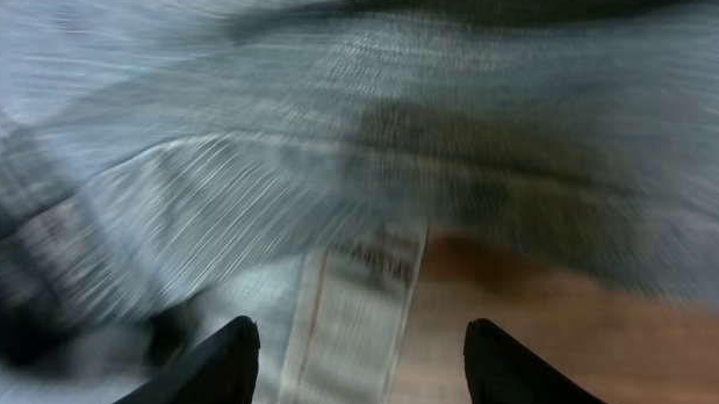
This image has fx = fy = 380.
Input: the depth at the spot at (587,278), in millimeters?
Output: about 108 millimeters
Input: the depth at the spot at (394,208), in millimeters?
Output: about 117 millimeters
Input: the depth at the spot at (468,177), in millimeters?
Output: about 111 millimeters
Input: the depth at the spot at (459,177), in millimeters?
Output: about 112 millimeters
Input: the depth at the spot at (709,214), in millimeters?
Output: about 99 millimeters
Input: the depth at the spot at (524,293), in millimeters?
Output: about 113 millimeters
